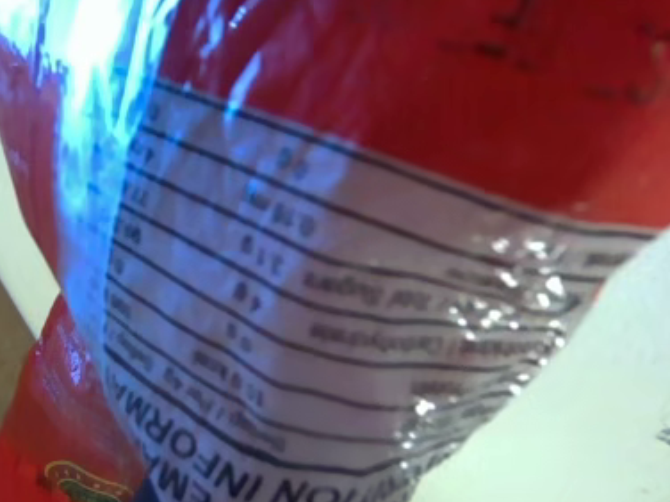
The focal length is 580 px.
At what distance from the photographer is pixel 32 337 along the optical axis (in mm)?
344

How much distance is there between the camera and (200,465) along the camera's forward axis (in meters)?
0.07

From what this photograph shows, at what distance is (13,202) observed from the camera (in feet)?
0.80

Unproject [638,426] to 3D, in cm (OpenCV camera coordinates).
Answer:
(13.5, 7.9, 28.4)

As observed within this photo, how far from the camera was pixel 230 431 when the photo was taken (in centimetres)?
6.5

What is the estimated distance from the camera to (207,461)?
66 millimetres

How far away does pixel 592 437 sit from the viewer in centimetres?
30.0

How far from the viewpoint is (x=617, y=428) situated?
290 mm

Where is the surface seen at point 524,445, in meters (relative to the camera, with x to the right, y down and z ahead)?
(0.097, 0.101, 0.320)

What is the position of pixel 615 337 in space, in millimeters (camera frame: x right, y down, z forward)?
(106, 33, 239)

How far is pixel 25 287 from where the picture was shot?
30.0 centimetres

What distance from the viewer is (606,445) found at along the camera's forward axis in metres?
0.30
